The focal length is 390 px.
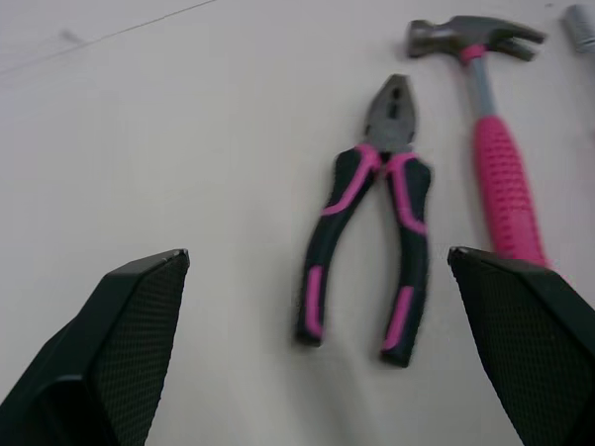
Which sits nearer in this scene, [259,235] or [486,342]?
[486,342]

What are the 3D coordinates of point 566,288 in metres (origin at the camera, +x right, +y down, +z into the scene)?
(0.048, 0.012, 0.070)

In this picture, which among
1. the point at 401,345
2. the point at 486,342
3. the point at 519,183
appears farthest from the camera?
the point at 519,183

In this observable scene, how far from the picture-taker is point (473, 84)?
22.1cm

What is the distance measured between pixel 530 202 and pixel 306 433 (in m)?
0.139

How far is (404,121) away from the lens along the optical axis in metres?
0.201

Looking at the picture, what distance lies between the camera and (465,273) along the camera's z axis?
0.308ft

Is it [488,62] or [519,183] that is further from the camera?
[488,62]

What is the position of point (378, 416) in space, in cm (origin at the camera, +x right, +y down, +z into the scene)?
(3.1, 7.6, 15.1)

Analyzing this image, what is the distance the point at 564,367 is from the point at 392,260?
0.121 meters

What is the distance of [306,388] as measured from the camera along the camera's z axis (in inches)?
6.24

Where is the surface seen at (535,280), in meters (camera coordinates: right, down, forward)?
(0.043, 0.011, 0.072)

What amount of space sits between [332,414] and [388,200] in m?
0.103

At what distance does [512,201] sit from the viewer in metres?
0.176

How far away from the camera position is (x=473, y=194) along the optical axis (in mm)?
197

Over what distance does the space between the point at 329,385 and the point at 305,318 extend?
29 mm

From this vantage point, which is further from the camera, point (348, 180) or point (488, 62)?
point (488, 62)

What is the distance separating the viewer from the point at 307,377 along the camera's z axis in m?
0.161

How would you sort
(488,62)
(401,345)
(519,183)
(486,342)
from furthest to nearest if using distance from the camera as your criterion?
(488,62) > (519,183) > (401,345) > (486,342)

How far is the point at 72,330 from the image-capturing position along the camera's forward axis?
6.0 centimetres

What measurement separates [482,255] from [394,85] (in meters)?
0.147

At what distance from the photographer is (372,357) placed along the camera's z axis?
0.162 meters

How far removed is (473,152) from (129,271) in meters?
0.187
